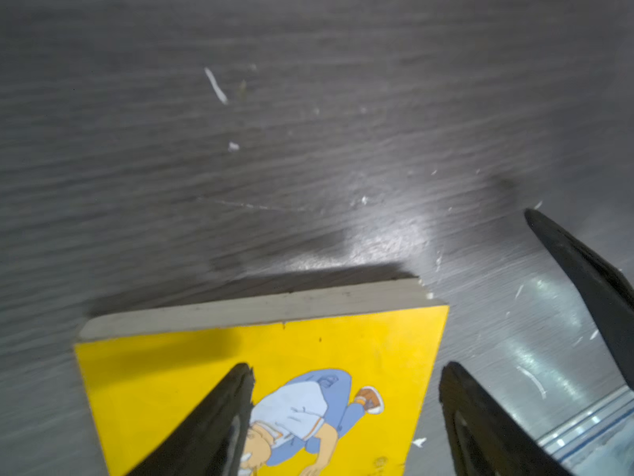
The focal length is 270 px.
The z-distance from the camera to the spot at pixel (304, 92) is 10 cm.
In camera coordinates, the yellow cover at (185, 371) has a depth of 11 cm.
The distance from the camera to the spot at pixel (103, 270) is 10 cm.
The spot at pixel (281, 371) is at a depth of 12 cm.
